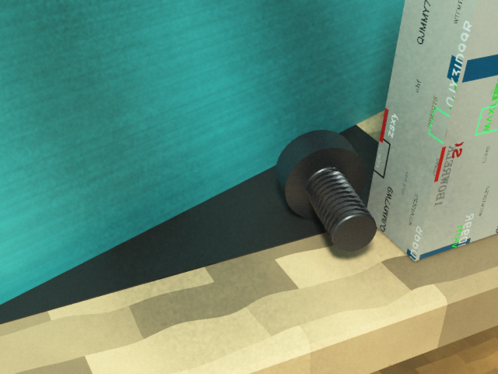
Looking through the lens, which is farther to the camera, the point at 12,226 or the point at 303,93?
the point at 303,93

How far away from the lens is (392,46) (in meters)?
0.407

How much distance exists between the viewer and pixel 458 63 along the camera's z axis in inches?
10.36

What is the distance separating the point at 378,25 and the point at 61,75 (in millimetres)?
196

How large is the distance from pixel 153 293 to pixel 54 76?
0.305 feet

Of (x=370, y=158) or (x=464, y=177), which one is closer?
(x=464, y=177)

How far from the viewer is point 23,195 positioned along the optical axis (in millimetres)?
262

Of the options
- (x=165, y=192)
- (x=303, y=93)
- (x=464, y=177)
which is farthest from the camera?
(x=303, y=93)

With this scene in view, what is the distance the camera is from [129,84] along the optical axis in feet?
0.905

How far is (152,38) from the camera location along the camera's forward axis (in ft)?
0.900

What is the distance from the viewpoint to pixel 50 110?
254 mm

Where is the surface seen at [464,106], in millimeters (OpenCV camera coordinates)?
(82, -30, 275)

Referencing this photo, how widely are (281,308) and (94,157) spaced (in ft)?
0.305

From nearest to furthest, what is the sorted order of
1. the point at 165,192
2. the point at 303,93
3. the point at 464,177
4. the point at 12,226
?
the point at 12,226
the point at 464,177
the point at 165,192
the point at 303,93

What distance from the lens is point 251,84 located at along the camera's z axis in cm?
33.0

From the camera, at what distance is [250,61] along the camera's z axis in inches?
12.68

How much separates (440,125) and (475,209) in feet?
0.177

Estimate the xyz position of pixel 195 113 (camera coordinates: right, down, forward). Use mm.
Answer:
(-23, -31, 310)

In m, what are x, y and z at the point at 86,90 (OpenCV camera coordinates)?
(-0.058, -0.035, 0.262)

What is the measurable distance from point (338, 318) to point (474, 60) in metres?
0.109

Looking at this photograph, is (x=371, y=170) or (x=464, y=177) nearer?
(x=464, y=177)

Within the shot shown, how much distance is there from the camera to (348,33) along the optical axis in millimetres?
369

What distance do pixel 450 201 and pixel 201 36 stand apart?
12.3cm
